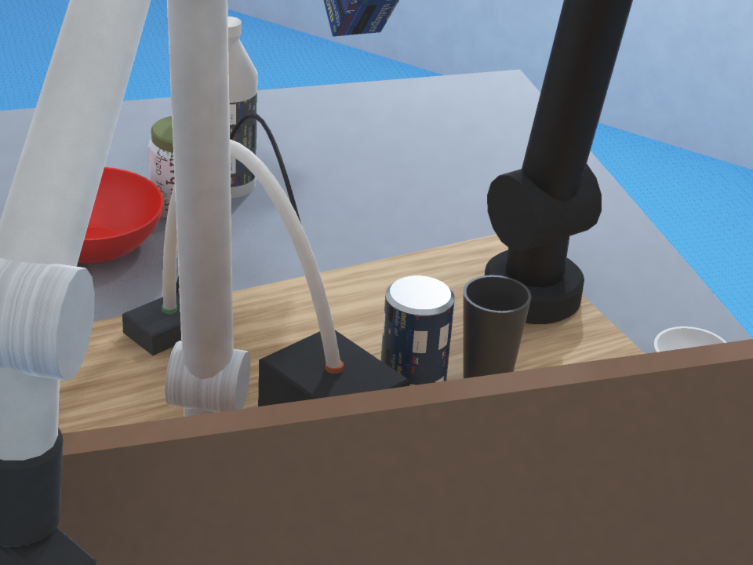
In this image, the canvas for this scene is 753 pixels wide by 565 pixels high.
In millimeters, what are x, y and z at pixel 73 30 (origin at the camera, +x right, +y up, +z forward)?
(-156, 129, 794)

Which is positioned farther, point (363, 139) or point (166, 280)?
point (363, 139)

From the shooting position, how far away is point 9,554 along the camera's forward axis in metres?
0.77

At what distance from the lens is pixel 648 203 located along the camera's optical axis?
368.1 cm

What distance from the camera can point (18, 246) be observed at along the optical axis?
0.72 m

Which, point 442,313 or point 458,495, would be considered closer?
point 458,495

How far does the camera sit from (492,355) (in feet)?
4.92

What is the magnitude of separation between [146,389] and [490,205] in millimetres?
411

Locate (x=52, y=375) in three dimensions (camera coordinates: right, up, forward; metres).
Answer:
(-0.149, -0.043, 0.712)

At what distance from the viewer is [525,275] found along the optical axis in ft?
5.40

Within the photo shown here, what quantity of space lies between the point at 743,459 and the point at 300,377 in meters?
0.46

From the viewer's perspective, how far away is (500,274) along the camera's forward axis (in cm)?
166.8

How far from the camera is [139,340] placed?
5.160 feet

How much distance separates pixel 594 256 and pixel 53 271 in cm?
114.3

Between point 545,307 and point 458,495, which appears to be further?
point 545,307

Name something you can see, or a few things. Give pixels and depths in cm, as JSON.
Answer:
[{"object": "can", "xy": [418, 329], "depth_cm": 145.2}]

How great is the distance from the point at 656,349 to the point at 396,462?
68.2 centimetres

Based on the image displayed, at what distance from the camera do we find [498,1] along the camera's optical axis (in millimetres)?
4026
